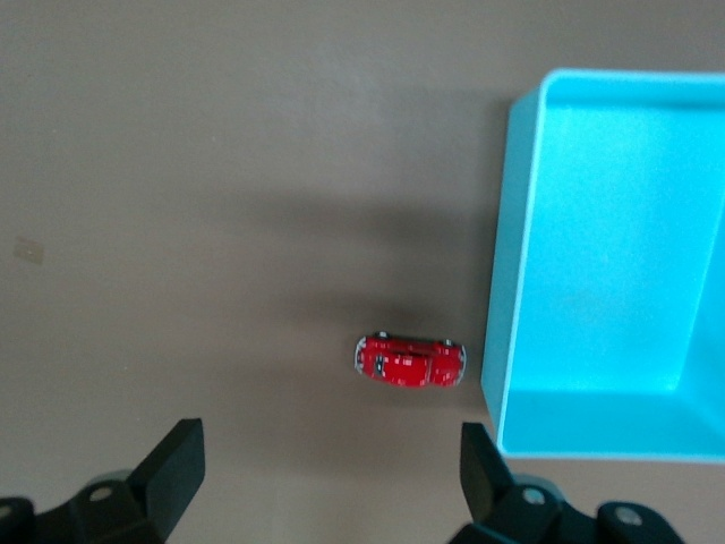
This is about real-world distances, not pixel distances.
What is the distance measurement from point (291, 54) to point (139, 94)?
145 millimetres

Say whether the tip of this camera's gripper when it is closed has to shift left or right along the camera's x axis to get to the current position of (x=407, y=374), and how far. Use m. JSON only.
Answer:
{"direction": "right", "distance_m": 0.052}

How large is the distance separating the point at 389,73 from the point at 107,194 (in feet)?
0.967

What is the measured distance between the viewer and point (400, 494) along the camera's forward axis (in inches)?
20.37

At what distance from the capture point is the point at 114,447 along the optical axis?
0.503 meters

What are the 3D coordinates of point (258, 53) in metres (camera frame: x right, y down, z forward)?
(-0.096, -0.198, 0.391)

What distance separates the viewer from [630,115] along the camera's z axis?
0.403 meters

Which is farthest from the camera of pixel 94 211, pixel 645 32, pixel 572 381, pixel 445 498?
pixel 445 498

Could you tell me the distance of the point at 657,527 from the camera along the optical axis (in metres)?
0.093

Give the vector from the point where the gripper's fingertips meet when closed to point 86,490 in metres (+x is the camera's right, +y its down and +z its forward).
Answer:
(-0.057, -0.007, -0.057)

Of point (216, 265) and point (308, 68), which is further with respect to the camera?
point (216, 265)

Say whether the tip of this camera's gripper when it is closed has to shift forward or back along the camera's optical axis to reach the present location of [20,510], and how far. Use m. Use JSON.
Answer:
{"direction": "back", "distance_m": 0.054}

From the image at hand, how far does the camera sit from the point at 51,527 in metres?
0.101

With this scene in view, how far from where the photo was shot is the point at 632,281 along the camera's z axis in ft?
1.463

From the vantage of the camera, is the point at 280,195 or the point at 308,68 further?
the point at 280,195

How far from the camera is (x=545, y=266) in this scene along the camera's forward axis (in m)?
0.442

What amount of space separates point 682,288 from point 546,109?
0.771 ft

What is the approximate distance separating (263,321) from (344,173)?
0.572 feet

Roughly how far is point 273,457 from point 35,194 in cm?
37.1

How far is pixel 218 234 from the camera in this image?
435 mm

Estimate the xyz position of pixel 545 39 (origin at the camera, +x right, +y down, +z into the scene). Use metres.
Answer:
(0.160, -0.209, 0.387)

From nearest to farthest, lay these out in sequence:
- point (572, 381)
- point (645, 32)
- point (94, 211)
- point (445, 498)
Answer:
point (645, 32) < point (94, 211) < point (572, 381) < point (445, 498)

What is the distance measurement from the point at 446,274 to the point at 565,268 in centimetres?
12.1

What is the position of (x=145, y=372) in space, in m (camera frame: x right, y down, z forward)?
(-0.240, 0.108, 0.476)

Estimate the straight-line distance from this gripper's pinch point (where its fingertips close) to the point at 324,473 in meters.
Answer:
0.389

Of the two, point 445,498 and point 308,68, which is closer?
point 308,68

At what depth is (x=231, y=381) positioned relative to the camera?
47.8 cm
